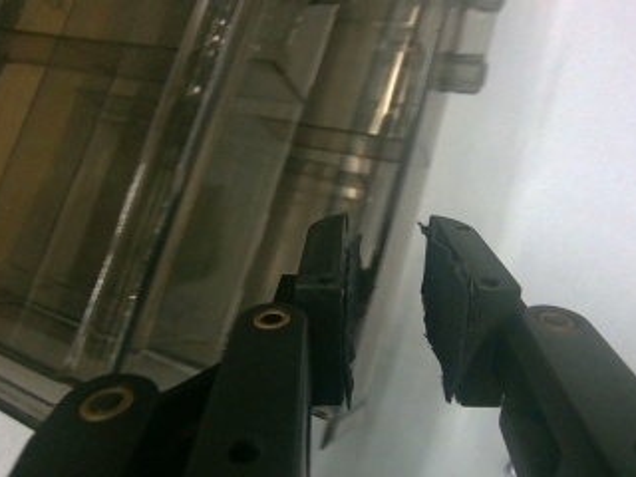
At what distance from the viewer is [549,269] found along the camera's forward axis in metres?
0.15

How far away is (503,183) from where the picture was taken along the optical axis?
0.16 metres

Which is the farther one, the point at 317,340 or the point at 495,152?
the point at 495,152

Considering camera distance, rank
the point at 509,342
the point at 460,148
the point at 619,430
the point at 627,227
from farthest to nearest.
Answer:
1. the point at 460,148
2. the point at 627,227
3. the point at 509,342
4. the point at 619,430

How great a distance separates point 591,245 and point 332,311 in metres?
0.11

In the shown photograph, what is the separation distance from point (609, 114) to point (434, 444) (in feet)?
0.44

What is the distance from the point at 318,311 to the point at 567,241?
11.2 centimetres

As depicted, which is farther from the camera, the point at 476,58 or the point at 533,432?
the point at 476,58

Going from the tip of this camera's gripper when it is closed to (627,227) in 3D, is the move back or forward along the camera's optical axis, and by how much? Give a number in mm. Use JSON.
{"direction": "forward", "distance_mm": 28}

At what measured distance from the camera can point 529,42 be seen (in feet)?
0.54

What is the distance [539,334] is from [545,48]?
0.14 metres

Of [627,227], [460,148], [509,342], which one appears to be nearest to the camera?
[509,342]

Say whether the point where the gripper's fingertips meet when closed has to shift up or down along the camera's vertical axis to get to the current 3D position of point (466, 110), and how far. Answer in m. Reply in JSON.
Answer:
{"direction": "up", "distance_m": 0.058}

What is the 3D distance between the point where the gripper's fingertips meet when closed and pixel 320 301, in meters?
0.04

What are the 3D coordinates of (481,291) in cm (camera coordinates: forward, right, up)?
(7.2, 2.8, -0.9)

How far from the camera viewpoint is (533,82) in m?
0.16

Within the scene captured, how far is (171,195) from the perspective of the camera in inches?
3.14

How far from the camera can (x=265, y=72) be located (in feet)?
0.31

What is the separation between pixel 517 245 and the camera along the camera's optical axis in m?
0.15

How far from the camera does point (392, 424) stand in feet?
0.51

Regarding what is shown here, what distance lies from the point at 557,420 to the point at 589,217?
0.12 m

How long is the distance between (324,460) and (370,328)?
52 millimetres

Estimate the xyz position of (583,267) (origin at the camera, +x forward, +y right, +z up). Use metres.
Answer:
(0.143, 0.092, -0.010)

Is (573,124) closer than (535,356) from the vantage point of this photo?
No

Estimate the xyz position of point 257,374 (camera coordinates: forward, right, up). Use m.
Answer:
(0.062, -0.008, -0.019)

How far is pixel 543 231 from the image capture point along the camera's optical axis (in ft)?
0.49

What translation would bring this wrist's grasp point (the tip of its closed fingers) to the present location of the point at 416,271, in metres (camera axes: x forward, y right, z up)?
(0.050, 0.020, -0.005)
